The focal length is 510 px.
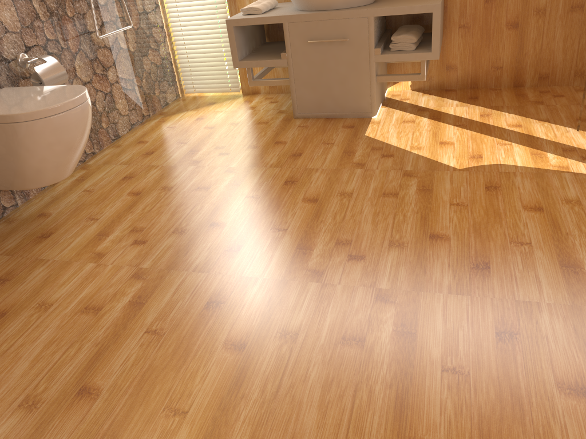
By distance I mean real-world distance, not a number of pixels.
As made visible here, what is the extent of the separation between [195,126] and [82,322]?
1.73m

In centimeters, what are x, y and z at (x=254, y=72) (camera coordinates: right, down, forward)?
(-26, -99, 342)

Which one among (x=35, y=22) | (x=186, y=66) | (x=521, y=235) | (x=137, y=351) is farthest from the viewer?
(x=186, y=66)

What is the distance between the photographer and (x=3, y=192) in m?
2.22

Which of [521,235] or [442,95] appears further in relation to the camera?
[442,95]

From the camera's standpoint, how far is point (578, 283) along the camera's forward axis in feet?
4.78

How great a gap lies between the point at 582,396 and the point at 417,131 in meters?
1.69

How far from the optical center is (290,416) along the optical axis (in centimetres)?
117

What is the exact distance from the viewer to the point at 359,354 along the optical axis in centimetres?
131

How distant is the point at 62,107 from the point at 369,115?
1.62 m

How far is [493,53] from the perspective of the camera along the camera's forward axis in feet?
9.68

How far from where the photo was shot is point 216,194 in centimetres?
222

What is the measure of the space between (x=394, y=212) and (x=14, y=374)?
4.38 feet

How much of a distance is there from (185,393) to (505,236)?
44.7 inches

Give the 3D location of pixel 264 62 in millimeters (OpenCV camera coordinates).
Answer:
(-159, -880, 2843)

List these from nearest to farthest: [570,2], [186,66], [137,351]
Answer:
[137,351]
[570,2]
[186,66]

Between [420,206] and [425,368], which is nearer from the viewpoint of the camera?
[425,368]

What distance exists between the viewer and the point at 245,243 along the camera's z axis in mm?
1841

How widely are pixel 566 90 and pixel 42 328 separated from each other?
286cm

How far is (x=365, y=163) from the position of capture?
232 cm

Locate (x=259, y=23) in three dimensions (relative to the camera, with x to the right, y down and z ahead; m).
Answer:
(-0.18, -1.06, 2.74)

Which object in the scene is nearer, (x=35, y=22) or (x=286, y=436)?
(x=286, y=436)

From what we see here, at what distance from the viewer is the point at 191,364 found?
135 centimetres
